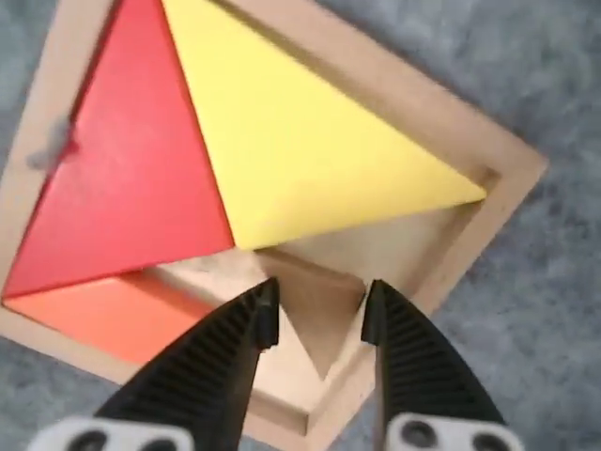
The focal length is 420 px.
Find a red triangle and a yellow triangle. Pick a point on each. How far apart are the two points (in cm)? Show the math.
Red triangle: at (130, 201), depth: about 11.5 cm
Yellow triangle: at (307, 163), depth: about 11.2 cm
Offset across the image: about 4.9 cm
Depth offset = 11.5 - 11.2 = 0.3 cm
Straight-line distance = sqrt(offset across the image^2 + depth offset^2) = sqrt(4.9^2 + 0.3^2) = 4.9 cm
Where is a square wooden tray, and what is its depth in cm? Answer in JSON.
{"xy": [420, 253], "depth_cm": 12.8}
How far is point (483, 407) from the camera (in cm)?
8.1
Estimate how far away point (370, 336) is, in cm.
11.2
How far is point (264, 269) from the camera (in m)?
0.128
